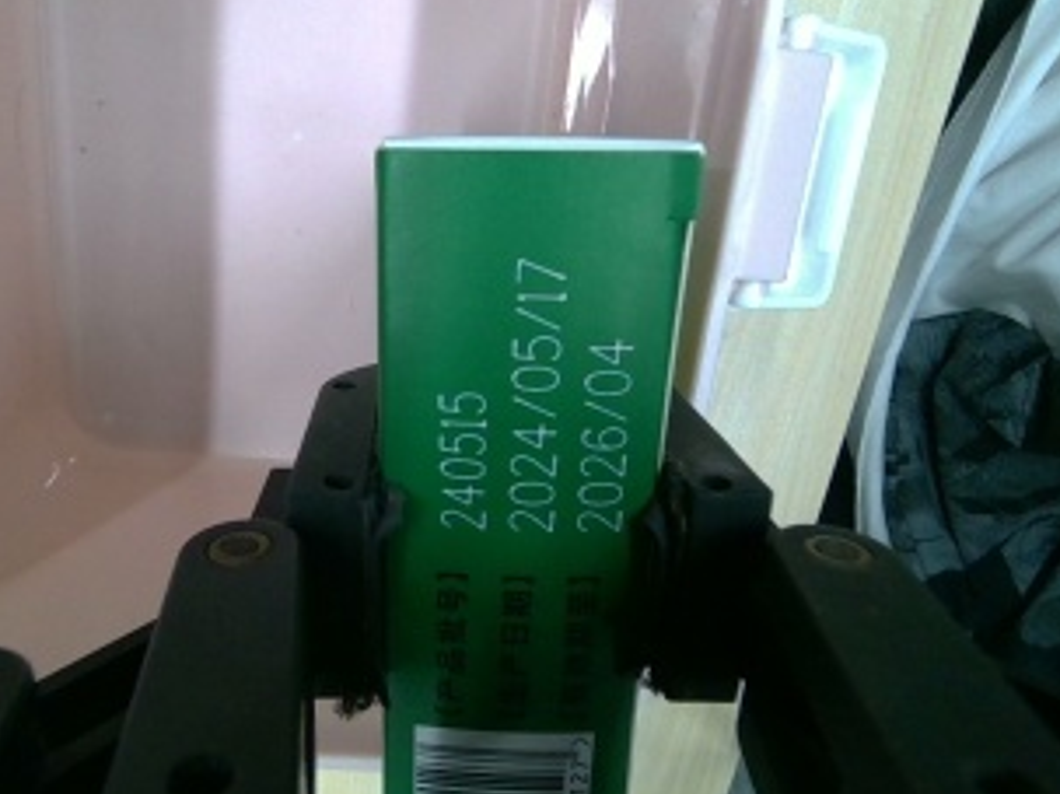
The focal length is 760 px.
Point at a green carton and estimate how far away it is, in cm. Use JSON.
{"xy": [536, 445], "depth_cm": 7.9}
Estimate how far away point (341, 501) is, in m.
0.078
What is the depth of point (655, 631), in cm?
8.4
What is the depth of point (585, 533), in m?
0.081
